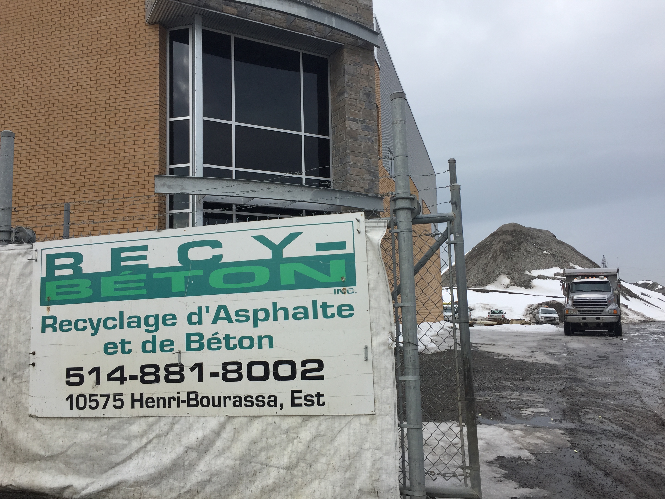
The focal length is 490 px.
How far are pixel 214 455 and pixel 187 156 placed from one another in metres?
9.27

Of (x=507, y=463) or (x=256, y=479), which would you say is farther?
(x=507, y=463)

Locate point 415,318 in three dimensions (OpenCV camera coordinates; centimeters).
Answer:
(57, 48, 340)

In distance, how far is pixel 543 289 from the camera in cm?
6244

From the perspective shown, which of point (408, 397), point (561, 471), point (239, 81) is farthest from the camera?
point (239, 81)

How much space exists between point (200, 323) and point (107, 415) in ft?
3.33

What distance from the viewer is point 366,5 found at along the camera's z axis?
13.9 meters

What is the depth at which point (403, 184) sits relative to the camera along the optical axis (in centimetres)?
341

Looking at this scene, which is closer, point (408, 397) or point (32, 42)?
point (408, 397)

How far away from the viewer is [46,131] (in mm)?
11633

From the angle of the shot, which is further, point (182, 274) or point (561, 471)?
point (561, 471)

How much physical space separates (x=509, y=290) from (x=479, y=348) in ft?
166

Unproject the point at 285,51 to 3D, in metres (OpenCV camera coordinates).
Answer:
(-1.27, -5.37, 13.38)

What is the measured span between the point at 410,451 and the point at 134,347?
214cm

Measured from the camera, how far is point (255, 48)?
1294 cm

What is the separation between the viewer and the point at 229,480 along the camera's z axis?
346 centimetres

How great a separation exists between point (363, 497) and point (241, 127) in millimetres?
10615

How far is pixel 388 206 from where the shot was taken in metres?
13.4

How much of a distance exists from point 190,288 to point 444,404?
6.05m

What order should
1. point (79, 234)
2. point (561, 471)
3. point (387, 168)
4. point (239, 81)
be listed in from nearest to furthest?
point (561, 471)
point (79, 234)
point (239, 81)
point (387, 168)

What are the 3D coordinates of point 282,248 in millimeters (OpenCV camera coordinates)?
(-361, -7, 3553)

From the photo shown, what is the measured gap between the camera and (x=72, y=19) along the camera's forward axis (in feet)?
38.7

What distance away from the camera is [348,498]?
3.28m
